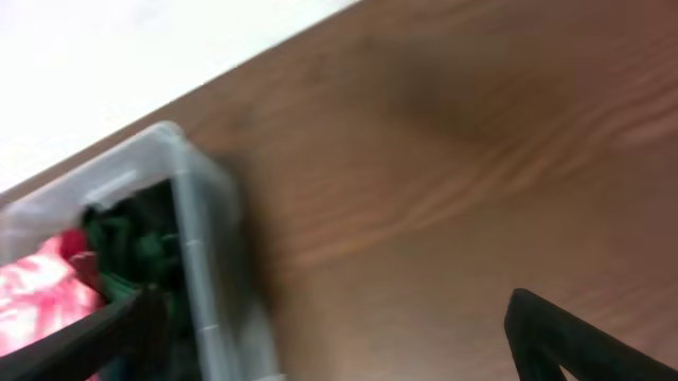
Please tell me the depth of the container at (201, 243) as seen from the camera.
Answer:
32.8cm.
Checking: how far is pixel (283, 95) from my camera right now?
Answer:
50.7cm.
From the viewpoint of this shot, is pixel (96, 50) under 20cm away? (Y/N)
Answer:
N.
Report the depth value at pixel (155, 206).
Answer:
37.4cm.
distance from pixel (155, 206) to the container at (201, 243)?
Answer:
9.0cm.
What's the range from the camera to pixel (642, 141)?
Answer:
34.4cm.
